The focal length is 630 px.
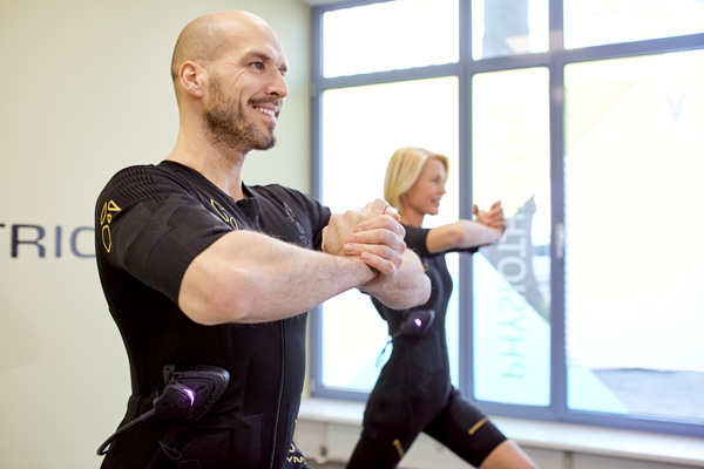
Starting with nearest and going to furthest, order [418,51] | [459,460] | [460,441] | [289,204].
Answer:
[289,204]
[460,441]
[459,460]
[418,51]

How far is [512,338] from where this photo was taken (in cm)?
400

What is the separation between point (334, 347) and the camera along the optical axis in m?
4.54

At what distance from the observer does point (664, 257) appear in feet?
12.0

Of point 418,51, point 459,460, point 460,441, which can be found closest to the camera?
point 460,441

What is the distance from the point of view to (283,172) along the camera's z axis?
4258 mm

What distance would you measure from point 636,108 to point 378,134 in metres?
1.66

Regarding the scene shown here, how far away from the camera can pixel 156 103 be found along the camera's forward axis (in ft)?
10.2

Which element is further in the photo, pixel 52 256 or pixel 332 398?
pixel 332 398

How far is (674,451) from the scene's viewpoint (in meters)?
3.26

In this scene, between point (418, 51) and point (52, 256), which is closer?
point (52, 256)

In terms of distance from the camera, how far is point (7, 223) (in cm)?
237

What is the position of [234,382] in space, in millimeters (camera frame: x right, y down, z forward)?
(-211, 266, 1135)

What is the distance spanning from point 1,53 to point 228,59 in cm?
149

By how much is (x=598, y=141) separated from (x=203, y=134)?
312 centimetres

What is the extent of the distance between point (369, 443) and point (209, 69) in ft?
5.50

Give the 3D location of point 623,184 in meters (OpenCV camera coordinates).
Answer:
(1.61, -0.30, 3.75)

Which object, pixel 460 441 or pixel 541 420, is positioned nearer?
pixel 460 441

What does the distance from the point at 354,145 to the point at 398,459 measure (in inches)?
101

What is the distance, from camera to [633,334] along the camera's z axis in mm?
3695

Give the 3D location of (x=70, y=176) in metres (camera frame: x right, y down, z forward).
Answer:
(-1.17, -0.24, 2.63)

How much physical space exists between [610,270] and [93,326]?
2858mm

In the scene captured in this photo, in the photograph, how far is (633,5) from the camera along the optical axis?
12.4ft
